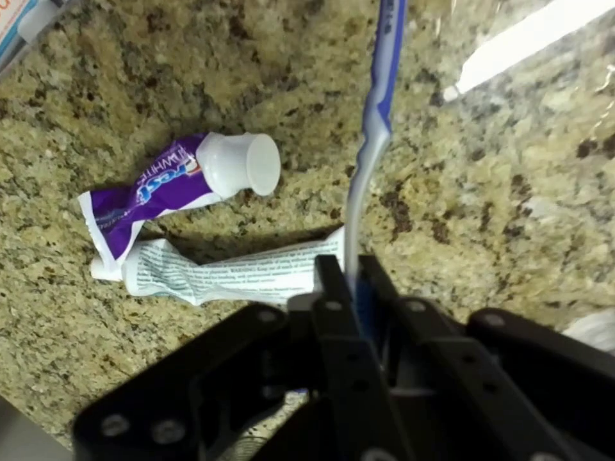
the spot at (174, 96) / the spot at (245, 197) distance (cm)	6.8
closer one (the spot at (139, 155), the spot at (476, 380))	spot at (476, 380)
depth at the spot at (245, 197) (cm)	27.4
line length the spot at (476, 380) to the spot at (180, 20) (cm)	21.0
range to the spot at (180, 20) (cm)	22.7
